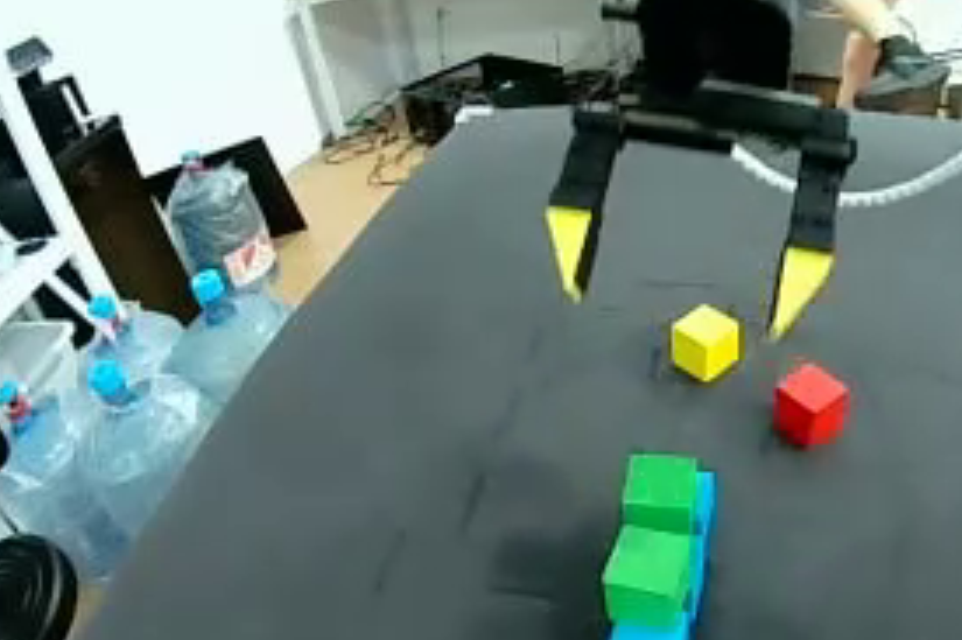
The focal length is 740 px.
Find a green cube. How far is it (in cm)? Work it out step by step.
Pixel: (652, 564)
Edge pixels: (638, 624), (657, 528)
Span in pixels = √((657 - 638)² + (624 - 528)²) = 98 px
True span ≈ 4.1 cm
Distance = focal length · true span / span in pixels = 740 · 4.1 / 98 = 31.0 cm
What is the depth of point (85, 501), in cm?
118.3
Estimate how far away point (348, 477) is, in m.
0.440
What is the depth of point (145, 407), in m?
1.151
